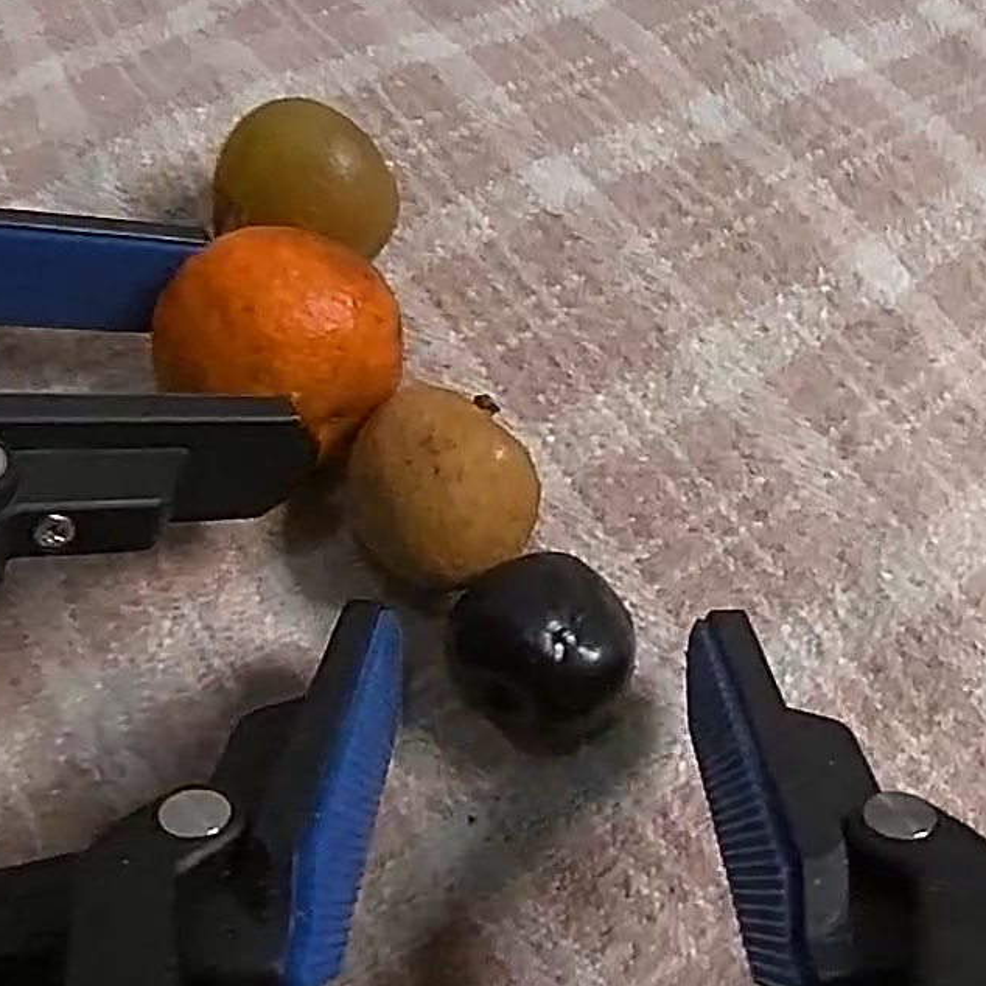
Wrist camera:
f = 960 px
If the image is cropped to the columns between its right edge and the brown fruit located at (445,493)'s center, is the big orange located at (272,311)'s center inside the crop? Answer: No.
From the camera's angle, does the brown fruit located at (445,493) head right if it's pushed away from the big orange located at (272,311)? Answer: Yes.
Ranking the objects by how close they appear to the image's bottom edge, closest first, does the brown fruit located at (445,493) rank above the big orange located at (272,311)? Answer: Yes.
